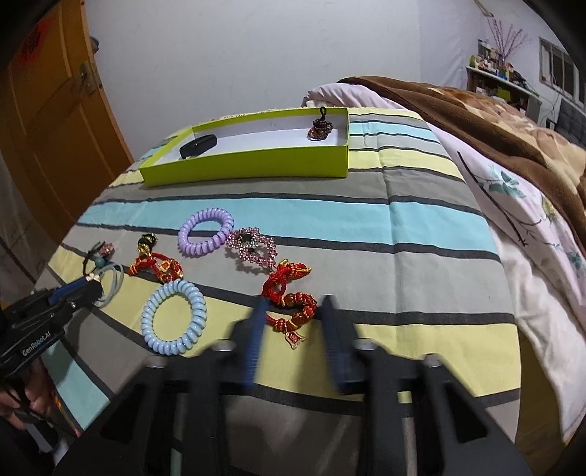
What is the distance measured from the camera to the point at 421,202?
0.543 ft

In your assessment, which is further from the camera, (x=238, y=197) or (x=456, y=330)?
(x=238, y=197)

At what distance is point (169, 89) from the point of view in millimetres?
893

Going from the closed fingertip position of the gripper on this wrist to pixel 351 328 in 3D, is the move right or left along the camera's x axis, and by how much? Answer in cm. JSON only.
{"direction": "right", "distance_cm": 2.5}

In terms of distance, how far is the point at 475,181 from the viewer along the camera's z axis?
10.77 inches

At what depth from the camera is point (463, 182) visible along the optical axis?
18.0cm

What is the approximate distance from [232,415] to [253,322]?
55 millimetres

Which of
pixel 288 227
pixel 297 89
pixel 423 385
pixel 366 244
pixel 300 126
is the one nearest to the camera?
pixel 423 385

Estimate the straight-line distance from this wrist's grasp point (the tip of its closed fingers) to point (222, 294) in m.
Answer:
0.05

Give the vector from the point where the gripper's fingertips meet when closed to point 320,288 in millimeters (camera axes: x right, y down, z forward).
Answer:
(17, -11, 6)

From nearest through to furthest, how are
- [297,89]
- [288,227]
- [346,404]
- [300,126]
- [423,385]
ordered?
[423,385], [346,404], [288,227], [300,126], [297,89]

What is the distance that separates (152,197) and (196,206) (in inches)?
3.77

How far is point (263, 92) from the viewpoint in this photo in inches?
42.43

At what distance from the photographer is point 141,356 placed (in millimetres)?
113

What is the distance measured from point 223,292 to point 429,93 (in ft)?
2.42

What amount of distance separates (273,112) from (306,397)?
0.35m

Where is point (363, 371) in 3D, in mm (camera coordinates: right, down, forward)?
(25, 44, 68)

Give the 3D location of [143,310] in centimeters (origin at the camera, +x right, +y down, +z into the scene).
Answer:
(-11.3, 4.9, 13.9)

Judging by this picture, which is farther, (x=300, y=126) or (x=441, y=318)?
(x=300, y=126)

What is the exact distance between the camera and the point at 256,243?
0.16 metres

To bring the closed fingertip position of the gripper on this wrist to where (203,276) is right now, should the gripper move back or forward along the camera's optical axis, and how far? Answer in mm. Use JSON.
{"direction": "forward", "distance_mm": 25}

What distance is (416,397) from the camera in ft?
0.19

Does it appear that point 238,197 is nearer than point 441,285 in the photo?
No

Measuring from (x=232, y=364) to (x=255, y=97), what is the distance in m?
1.37

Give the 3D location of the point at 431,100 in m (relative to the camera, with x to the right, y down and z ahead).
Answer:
(0.376, -0.390, 0.422)

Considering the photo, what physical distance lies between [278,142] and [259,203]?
13.5cm

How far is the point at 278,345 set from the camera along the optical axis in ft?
0.38
